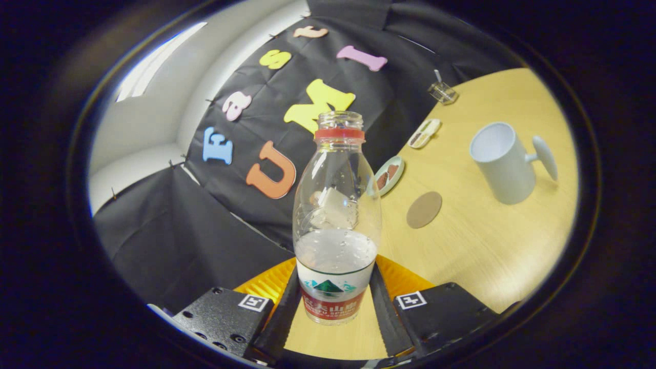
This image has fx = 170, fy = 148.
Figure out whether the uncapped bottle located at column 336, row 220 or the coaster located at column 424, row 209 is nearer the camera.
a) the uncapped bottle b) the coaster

a)

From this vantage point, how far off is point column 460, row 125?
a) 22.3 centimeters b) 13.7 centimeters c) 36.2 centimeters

c)

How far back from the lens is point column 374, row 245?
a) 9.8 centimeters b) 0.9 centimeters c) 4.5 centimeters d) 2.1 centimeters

a)

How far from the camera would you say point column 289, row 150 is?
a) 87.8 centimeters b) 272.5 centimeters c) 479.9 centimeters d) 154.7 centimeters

a)

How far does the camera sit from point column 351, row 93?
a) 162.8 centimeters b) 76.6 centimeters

b)

